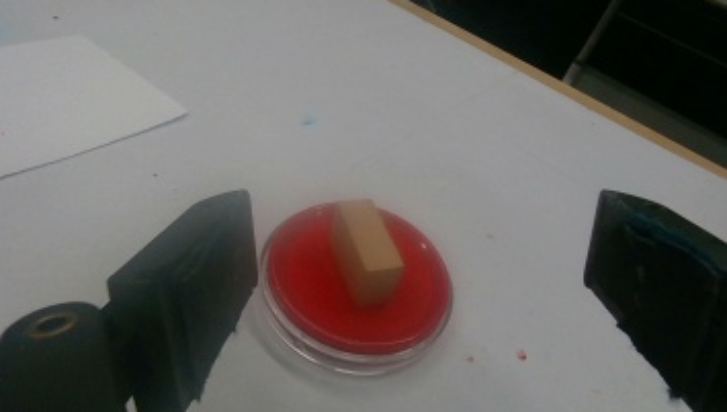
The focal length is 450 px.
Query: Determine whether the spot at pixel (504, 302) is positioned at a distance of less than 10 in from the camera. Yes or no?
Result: yes
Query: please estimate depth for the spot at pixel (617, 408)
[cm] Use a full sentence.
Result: The spot at pixel (617, 408) lies at roughly 18.2 cm from the camera.
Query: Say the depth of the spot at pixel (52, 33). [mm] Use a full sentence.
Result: The spot at pixel (52, 33) is at a depth of 281 mm.
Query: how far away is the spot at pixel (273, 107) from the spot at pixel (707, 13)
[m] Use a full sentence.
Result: The real-world distance between the spot at pixel (707, 13) and the spot at pixel (273, 107) is approximately 1.163 m.
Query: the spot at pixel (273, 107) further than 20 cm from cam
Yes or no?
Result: yes
